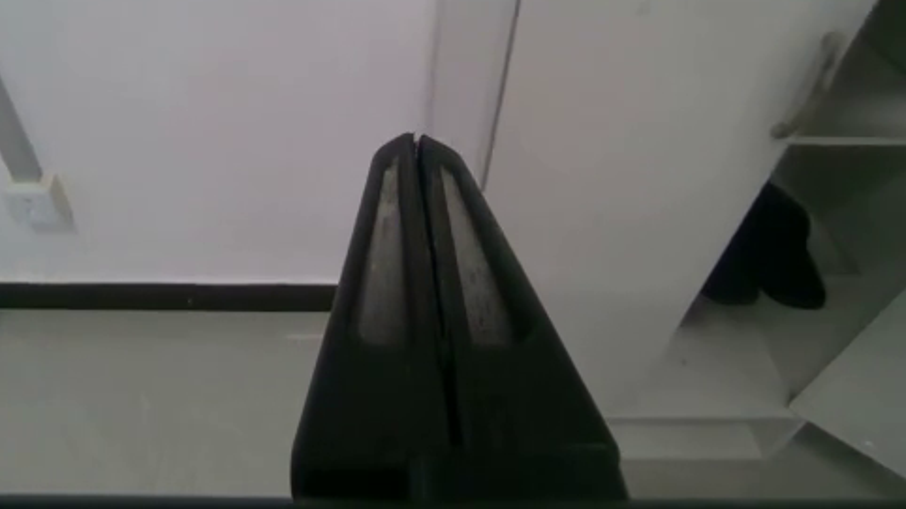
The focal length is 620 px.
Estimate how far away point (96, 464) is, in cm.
95.7
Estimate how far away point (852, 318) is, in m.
0.768
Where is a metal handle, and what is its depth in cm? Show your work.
Position in the image: (784, 130)
Endpoints: (784, 138), (841, 35)
Size in pixels = sqrt((841 - 784)**2 + (138 - 35)**2) = 118 px
Real size ~ 9.1 cm
Depth = focal length * real size / size in pixels = 620 * 9.1 / 118 = 47.8 cm
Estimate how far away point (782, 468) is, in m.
0.981
